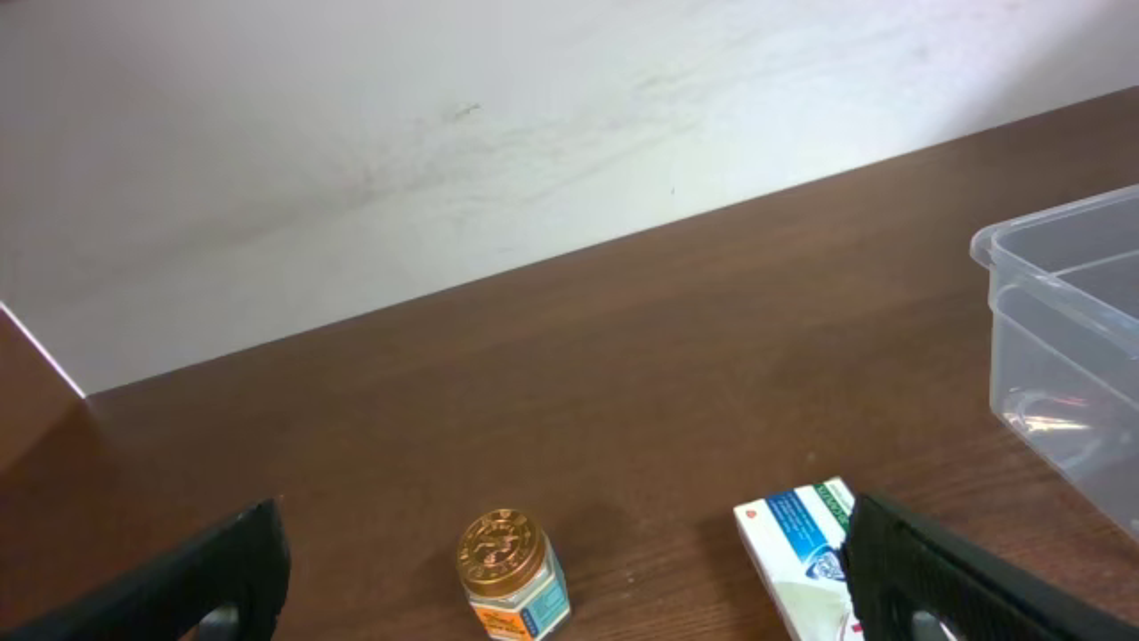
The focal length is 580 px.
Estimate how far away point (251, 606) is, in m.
0.085
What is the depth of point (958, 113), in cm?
59.9
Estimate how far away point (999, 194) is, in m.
0.491
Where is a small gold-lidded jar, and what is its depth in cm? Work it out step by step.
Location: (511, 577)
Endpoints: (469, 595), (556, 558)
Span in pixels = √((556 - 469)² + (595 - 558)²) = 95 px
Actual span ≈ 3.9 cm
Depth = focal length × actual span / span in pixels = 580 × 3.9 / 95 = 23.8 cm
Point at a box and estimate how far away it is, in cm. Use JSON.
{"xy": [792, 524], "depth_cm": 24.6}
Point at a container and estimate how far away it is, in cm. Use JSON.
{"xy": [1058, 255], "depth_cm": 26.7}
